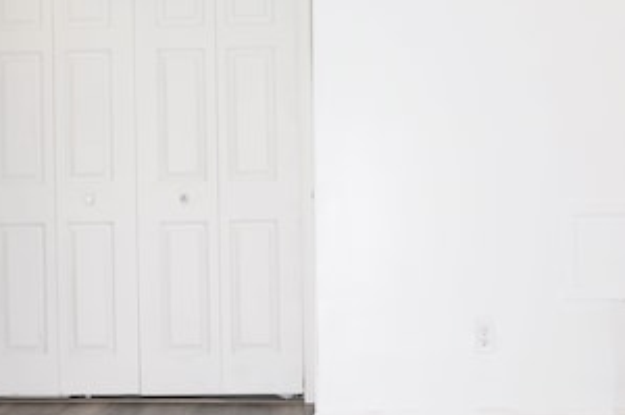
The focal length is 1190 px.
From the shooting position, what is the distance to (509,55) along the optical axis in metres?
4.74

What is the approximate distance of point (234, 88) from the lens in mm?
5551

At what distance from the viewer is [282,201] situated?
18.2ft

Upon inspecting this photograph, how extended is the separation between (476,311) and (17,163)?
2306 millimetres

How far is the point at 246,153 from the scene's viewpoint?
554 cm

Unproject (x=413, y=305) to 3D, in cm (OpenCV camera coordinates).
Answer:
(40, 39, 471)

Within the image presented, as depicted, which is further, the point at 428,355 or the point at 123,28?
the point at 123,28

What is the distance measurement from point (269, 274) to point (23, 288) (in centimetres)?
117

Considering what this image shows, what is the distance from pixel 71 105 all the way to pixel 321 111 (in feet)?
4.75

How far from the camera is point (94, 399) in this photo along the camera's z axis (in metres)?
5.54

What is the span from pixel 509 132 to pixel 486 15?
0.47m

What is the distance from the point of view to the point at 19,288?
5.55 meters

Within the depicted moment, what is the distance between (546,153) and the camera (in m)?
4.73

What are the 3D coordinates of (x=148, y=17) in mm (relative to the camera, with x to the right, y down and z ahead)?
(-774, -897, 5579)

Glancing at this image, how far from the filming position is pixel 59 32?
5.59 m

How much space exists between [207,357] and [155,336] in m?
0.26

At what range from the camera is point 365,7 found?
4.75 meters

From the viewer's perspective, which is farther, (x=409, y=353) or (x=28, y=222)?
(x=28, y=222)

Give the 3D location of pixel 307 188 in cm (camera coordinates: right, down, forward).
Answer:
(-3, -9, 550)

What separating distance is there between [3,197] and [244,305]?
49.8 inches

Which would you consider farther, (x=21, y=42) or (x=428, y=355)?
(x=21, y=42)
